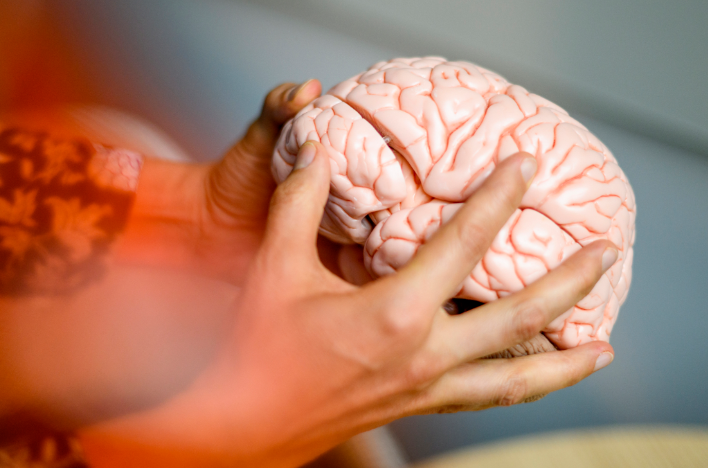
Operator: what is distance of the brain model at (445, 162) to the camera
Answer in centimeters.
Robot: approx. 21.8 centimeters
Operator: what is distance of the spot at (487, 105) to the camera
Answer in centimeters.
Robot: approx. 23.2 centimeters
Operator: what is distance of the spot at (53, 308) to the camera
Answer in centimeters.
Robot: approx. 28.5 centimeters
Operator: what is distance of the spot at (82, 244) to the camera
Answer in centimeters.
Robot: approx. 28.9 centimeters
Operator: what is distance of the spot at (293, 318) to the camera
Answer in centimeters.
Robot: approx. 19.1 centimeters
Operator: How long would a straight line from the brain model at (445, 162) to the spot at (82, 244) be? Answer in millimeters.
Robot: approx. 201 millimeters
